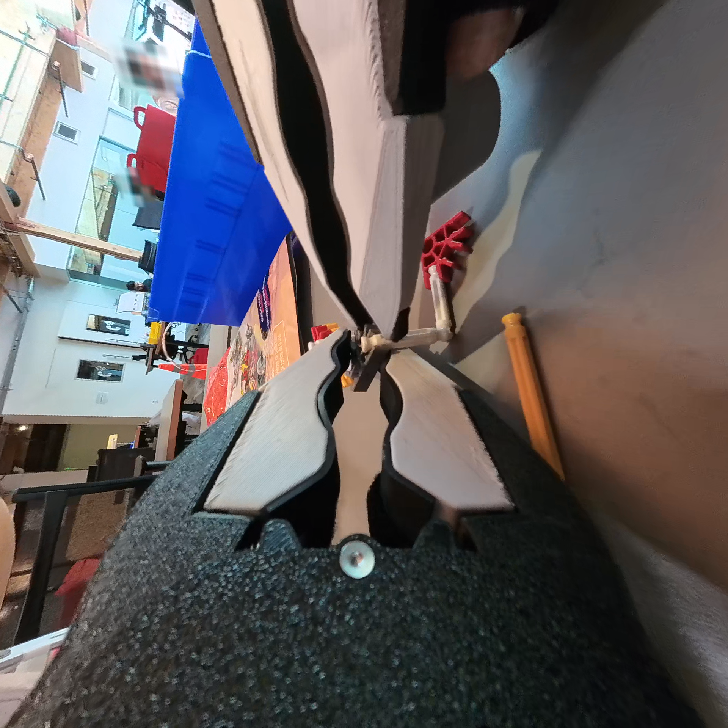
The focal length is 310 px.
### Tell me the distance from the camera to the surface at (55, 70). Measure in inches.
That's 193.9 in.

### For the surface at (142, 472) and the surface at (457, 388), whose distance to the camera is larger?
The surface at (142, 472) is deeper.

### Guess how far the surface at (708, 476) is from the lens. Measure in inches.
Roughly 2.6 in.

